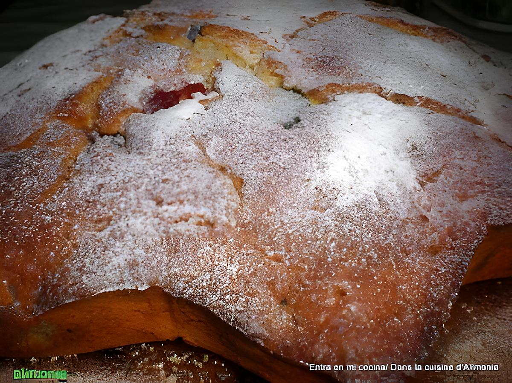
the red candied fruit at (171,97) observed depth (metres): 0.254
